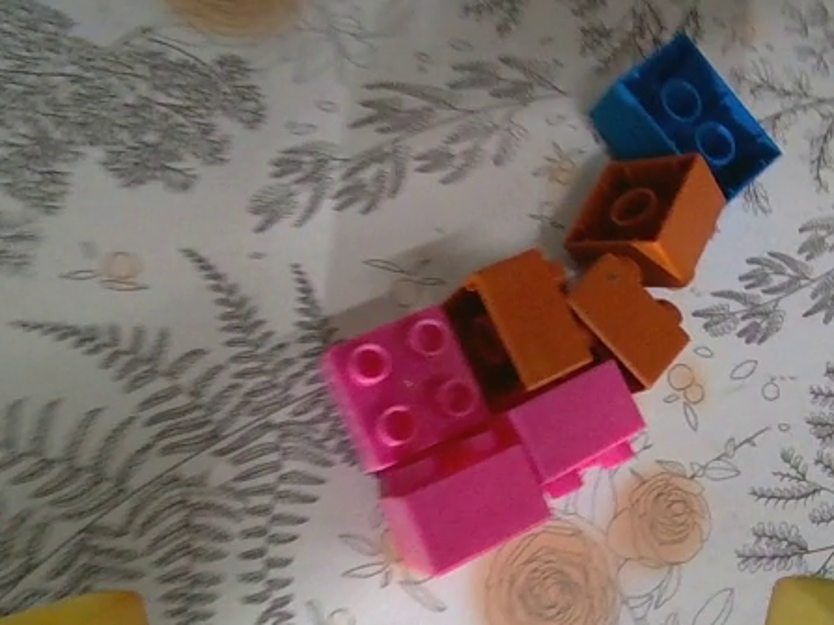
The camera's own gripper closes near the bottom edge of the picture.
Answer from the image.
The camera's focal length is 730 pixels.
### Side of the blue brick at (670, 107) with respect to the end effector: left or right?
right

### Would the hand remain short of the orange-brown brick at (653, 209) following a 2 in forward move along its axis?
Yes.

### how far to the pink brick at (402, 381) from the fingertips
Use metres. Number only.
0.087

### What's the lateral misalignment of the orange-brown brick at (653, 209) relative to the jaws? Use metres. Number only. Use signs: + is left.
-0.055

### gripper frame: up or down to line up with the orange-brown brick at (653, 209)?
up

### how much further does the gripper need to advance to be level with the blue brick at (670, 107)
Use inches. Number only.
6.4

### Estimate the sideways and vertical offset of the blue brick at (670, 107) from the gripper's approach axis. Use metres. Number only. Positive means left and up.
-0.067, 0.044

